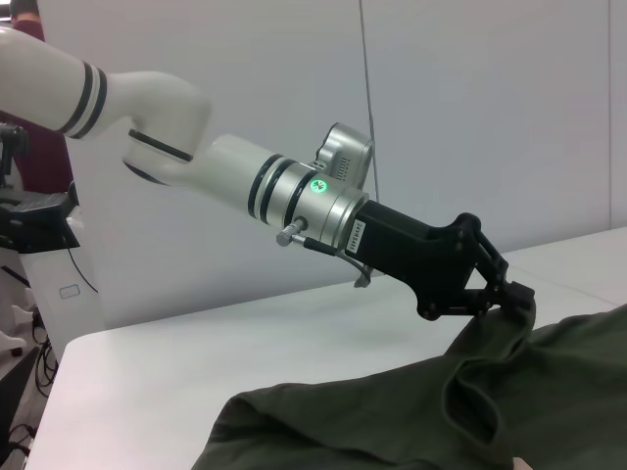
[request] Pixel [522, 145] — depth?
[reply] 36.9 in
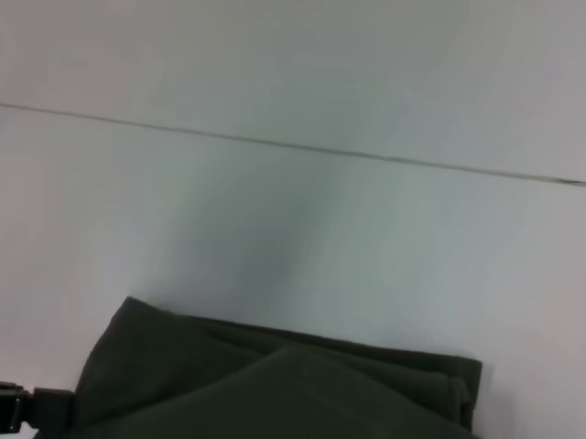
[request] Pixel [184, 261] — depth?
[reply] 15.7 in
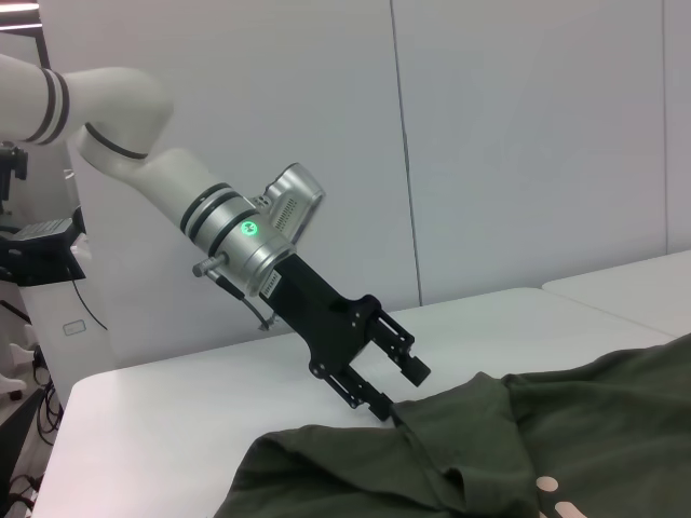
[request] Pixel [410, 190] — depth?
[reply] 35.0 in
